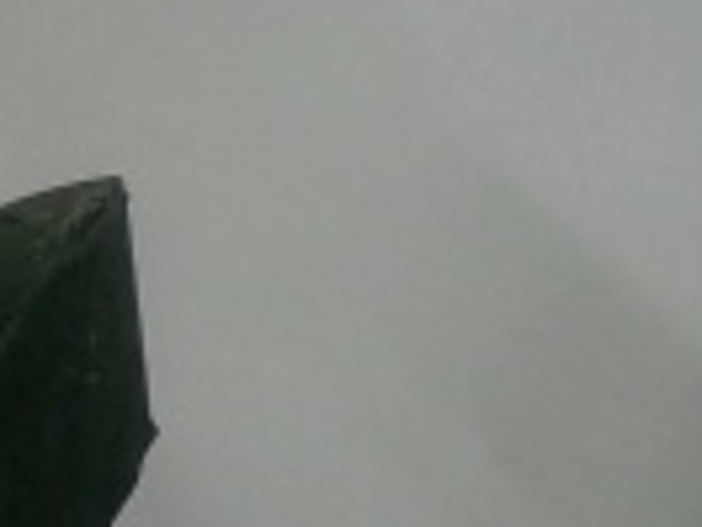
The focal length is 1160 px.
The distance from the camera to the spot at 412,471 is 5.6 in.
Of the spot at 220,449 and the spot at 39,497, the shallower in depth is the spot at 39,497.
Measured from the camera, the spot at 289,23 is 7.4 in away.
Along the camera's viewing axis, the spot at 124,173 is 7.3 in out.
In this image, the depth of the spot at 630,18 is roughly 6.5 in.
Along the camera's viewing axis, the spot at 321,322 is 6.2 in out.
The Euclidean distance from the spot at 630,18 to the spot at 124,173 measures 3.2 in.
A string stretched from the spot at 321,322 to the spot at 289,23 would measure 2.2 in.
